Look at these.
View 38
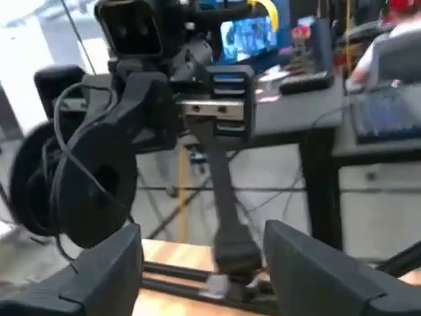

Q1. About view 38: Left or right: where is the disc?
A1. left

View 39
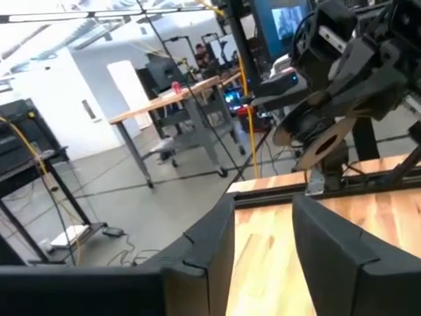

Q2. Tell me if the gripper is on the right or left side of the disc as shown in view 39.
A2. left

